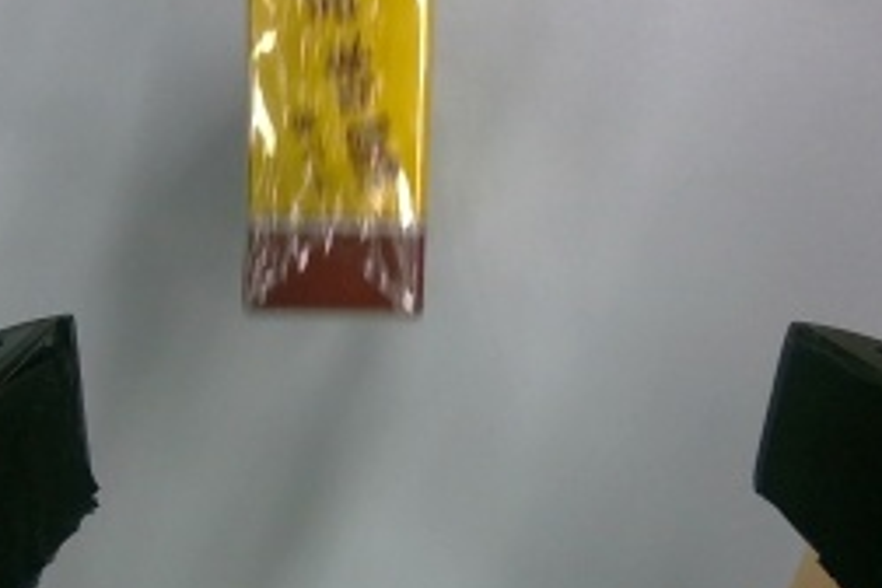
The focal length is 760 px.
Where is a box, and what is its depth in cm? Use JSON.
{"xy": [337, 103], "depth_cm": 9.2}
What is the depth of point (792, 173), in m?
0.206
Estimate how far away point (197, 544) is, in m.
0.234
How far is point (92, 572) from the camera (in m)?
0.238
